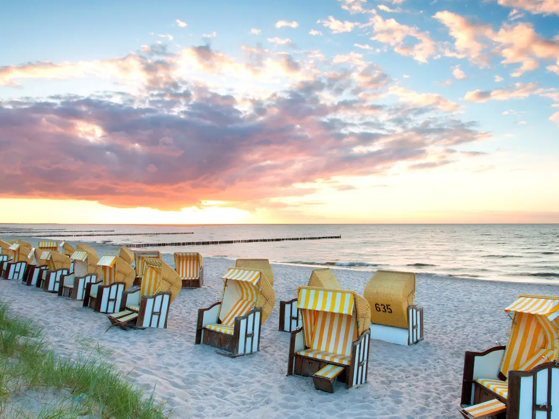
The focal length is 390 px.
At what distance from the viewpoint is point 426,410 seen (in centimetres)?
505

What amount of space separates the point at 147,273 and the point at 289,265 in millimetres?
16728

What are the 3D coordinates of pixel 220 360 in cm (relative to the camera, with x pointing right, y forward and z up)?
(-101, 704, -269)

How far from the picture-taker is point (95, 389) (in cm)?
411

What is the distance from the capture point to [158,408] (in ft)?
14.4

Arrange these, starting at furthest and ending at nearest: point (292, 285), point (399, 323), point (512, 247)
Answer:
1. point (512, 247)
2. point (292, 285)
3. point (399, 323)

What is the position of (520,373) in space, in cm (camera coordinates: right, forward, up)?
(266, 404, -183)

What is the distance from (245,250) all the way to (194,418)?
145 ft

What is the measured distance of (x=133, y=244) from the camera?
1970 inches

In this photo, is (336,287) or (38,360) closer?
(38,360)

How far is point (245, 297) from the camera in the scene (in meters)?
8.23

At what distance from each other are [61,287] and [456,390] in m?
11.1

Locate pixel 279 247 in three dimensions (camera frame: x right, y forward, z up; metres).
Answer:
(0.27, 55.83, -5.54)

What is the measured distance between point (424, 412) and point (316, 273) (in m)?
4.38

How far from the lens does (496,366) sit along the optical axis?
5.05m

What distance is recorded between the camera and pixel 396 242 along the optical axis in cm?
5989

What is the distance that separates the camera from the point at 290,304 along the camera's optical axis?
29.9 ft

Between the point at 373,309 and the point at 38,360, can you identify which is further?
the point at 373,309

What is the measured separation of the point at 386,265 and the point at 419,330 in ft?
72.1

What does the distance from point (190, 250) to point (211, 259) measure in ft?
72.1

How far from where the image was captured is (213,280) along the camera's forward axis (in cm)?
1676

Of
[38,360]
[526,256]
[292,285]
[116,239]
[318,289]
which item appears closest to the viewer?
[38,360]
